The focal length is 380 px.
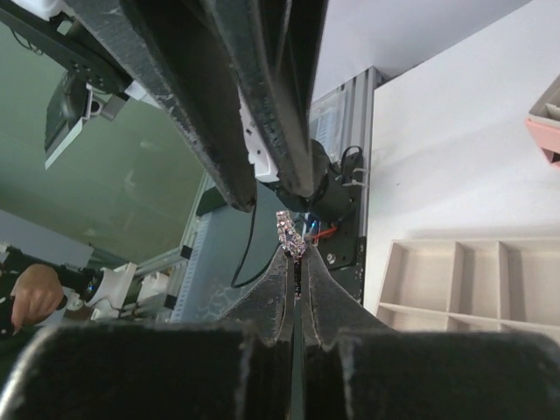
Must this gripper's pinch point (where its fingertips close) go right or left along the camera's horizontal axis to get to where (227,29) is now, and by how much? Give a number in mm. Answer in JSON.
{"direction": "left", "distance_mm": 21}

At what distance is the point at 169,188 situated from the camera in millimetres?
1623

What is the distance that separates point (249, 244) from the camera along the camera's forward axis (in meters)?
0.737

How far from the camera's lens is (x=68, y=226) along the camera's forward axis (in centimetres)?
188.8

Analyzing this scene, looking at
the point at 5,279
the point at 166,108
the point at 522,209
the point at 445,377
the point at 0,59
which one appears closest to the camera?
the point at 445,377

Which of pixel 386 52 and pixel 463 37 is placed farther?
pixel 386 52

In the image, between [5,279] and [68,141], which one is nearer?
[68,141]

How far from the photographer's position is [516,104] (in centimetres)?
44.0

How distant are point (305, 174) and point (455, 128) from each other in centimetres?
45.5

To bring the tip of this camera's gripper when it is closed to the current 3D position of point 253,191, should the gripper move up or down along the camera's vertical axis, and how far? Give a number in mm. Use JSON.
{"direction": "up", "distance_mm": 24}

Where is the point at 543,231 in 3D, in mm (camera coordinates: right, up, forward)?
(259, -21, 352)

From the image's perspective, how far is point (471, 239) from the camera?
1.245ft

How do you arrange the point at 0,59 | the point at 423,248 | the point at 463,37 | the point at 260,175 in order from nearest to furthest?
the point at 423,248, the point at 260,175, the point at 463,37, the point at 0,59

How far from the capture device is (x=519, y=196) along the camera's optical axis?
387mm

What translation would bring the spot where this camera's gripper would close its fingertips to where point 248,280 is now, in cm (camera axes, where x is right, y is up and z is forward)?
(-6.2, -10.9, 53.0)

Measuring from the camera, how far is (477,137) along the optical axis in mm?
461

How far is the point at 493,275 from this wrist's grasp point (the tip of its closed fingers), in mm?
302

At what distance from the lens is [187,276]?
34.30 inches

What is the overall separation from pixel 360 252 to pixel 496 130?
23.0 centimetres

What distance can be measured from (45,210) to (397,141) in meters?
1.756

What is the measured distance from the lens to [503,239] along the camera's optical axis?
35.1 centimetres

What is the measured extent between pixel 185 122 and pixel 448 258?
1.238 ft

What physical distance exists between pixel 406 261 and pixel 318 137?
0.361 metres

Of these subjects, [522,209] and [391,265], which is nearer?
[522,209]

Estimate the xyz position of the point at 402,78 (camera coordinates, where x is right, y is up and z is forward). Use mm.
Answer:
(211, 226, 634)

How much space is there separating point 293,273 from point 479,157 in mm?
419

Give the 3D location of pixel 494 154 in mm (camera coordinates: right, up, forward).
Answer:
(256, 66, 432)
